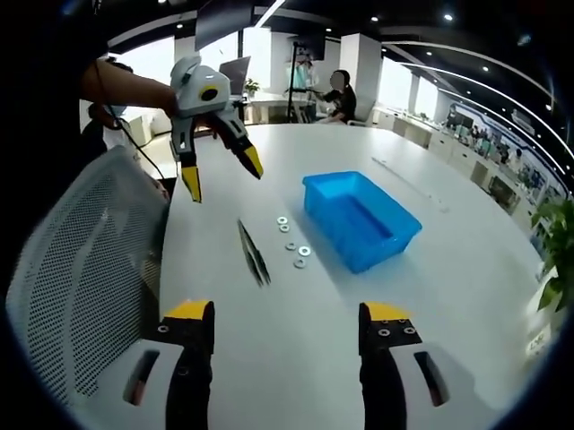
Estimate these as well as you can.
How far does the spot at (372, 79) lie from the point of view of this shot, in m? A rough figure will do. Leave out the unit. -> 3.07
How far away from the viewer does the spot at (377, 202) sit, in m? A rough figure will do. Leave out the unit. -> 0.30
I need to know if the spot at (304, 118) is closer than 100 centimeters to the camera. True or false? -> False
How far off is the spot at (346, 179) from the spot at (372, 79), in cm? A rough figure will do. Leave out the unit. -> 446
